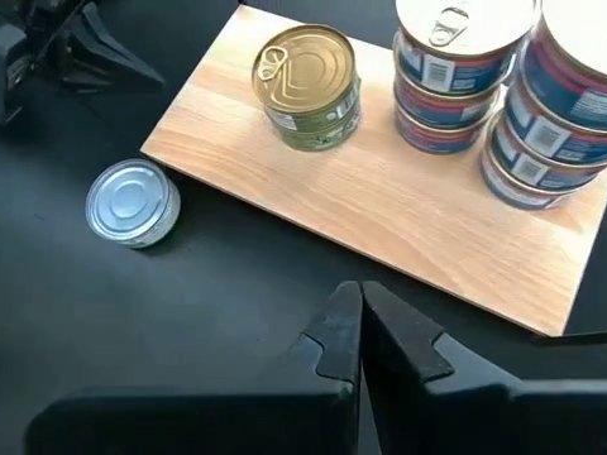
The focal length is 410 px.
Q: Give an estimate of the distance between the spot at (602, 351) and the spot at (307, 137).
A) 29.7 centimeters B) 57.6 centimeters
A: A
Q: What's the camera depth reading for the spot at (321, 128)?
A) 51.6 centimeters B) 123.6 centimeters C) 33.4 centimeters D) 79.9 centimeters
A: C
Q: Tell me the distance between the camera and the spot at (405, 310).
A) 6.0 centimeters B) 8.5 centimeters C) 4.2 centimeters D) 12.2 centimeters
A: B
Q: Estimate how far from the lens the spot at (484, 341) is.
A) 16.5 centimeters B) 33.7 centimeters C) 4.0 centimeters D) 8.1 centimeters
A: B
